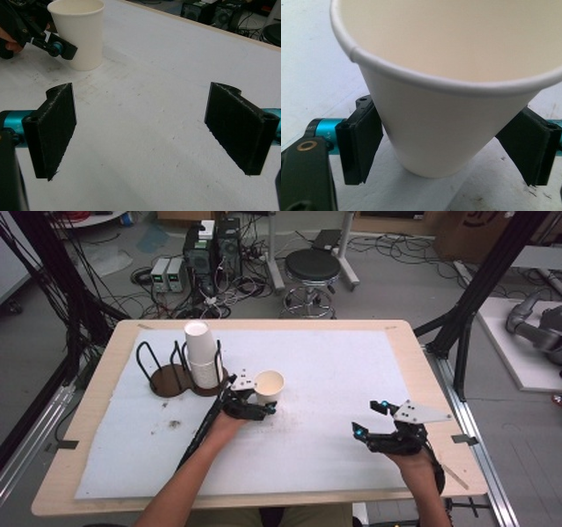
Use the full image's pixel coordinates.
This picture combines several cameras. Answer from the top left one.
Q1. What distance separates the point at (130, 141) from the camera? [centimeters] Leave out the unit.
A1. 21.0

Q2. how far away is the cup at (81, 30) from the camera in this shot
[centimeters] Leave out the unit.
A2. 25.2

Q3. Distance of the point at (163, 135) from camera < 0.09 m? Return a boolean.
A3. False

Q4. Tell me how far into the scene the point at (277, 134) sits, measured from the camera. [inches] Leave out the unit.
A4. 3.3

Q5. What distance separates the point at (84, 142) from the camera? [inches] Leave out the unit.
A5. 8.0

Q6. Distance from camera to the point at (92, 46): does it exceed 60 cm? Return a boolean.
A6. False

